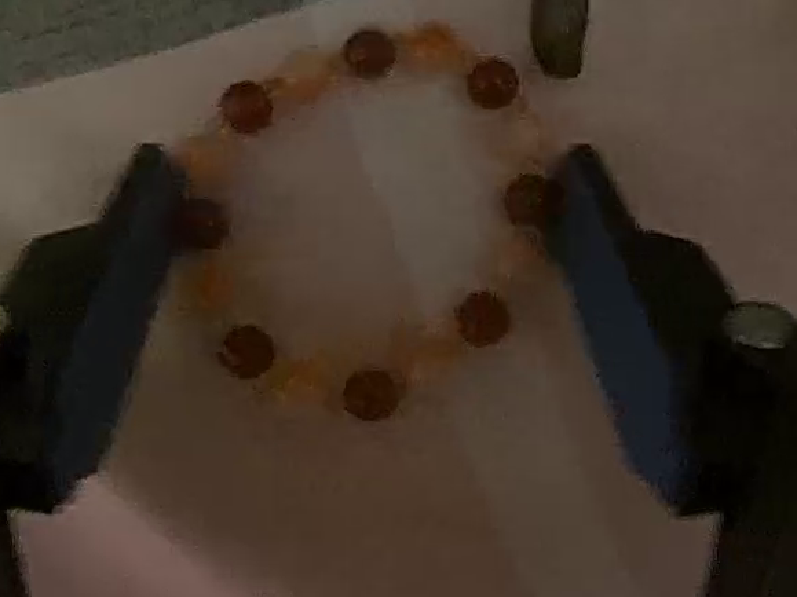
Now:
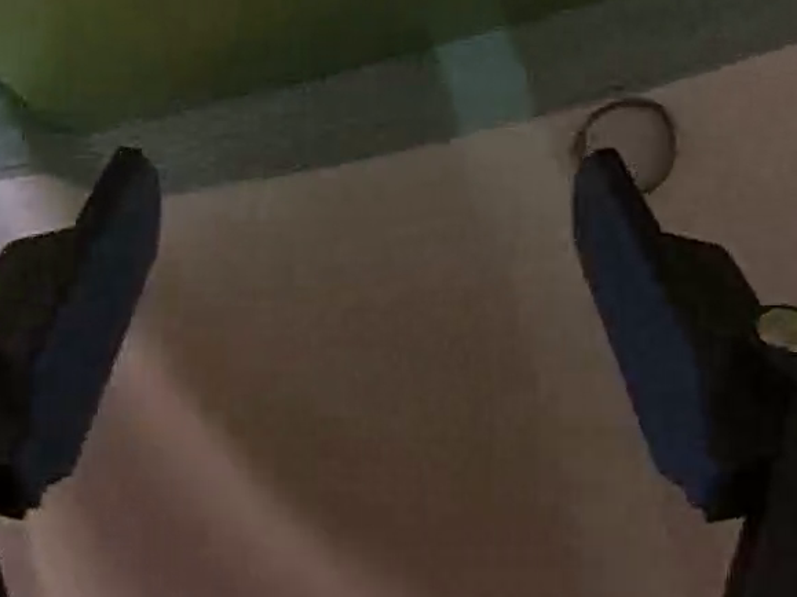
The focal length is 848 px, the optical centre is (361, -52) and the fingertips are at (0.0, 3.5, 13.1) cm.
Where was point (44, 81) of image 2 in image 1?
out of view
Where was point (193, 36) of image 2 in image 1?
out of view
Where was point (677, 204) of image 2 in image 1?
[579, 84]
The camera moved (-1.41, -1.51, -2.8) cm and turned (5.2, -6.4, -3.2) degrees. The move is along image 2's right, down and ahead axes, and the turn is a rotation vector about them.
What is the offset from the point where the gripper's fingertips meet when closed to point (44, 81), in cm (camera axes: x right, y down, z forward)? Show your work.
In image 1: out of view, so can't triangulate
Depth: about 14.1 cm
Right of the camera: about -5.6 cm
Down from the camera: about 2.4 cm
Offset = (right, down, depth) - fingertips = (-5.6, 2.4, 14.1) - (0.0, 3.5, 13.1) = (-5.6, -1.1, 1.0) cm
Between the fingers? no
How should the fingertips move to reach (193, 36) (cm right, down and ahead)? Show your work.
In image 1: out of view, so can't triangulate
Depth: about 13.9 cm
Right of the camera = (x - centre x) * depth / focal length = (193 - 361) * 13.9 / 848 = -2.8 cm
Down from the camera = (y - centre y) * depth / focal length = (36 - (-52)) * 13.9 / 848 = 1.4 cm
Offset = (right, down, depth) - fingertips = (-2.8, 1.4, 13.9) - (0.0, 3.5, 13.1) = (-2.8, -2.1, 0.8) cm
Between the fingers? maybe
